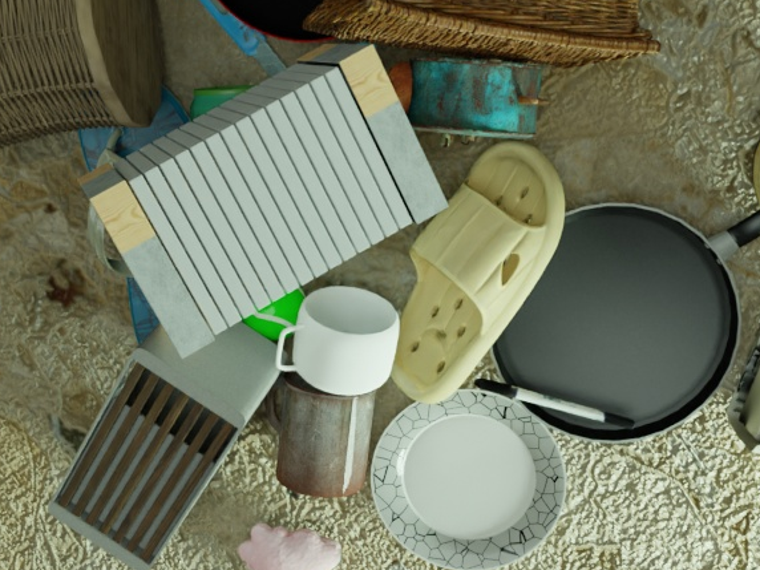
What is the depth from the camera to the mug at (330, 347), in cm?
111.8
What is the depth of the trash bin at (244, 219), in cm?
100.6
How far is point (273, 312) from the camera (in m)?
1.12
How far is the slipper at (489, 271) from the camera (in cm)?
109.5
